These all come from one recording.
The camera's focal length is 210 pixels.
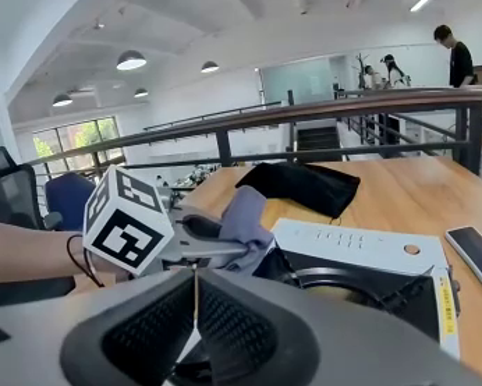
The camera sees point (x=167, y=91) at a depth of 576 centimetres.
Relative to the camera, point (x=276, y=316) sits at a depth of 7 centimetres.
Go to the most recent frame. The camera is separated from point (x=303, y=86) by 547 centimetres.
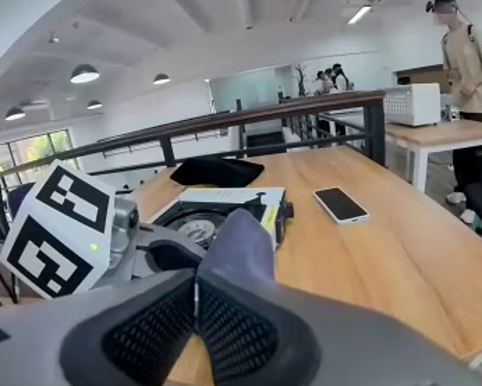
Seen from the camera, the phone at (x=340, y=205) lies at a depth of 50 centimetres.
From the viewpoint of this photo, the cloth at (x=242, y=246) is 19 centimetres away.
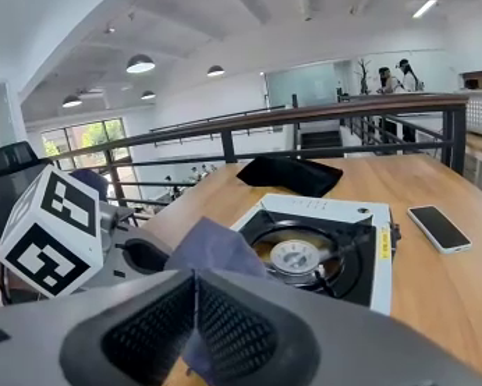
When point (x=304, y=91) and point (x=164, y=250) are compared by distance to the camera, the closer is point (x=164, y=250).
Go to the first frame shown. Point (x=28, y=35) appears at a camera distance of 112 centimetres.
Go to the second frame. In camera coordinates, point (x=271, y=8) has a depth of 423 centimetres.
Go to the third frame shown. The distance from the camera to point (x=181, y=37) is 425 centimetres.
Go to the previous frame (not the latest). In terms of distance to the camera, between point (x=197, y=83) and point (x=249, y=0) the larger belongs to point (x=197, y=83).
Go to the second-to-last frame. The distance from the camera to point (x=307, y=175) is 73 centimetres.
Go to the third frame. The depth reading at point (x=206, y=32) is 443 centimetres.
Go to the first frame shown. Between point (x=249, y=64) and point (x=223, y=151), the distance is 525 centimetres.
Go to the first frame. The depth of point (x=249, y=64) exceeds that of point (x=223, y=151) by 407 centimetres.
